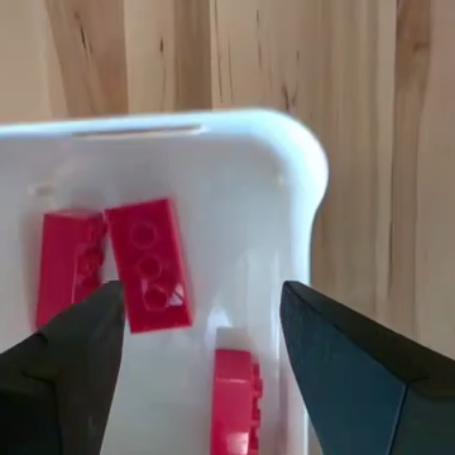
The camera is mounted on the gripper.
**wondering how long the red block seen at column 142, row 223 is
Answer in a sentence.**
At its longest, the red block seen at column 142, row 223 measures roughly 6.4 cm.

**How wide does the hand have to open to take the red block seen at column 142, row 223? Answer in a sentence.**
The physical width of the red block seen at column 142, row 223 comes out to 3.3 cm.

**How long would a straight line from the white tray seen at column 235, row 162 to the small red studded plastic brick seen at column 238, row 379 be? Answer in a sentence.**
The Euclidean distance from the white tray seen at column 235, row 162 to the small red studded plastic brick seen at column 238, row 379 measures 10.9 cm.

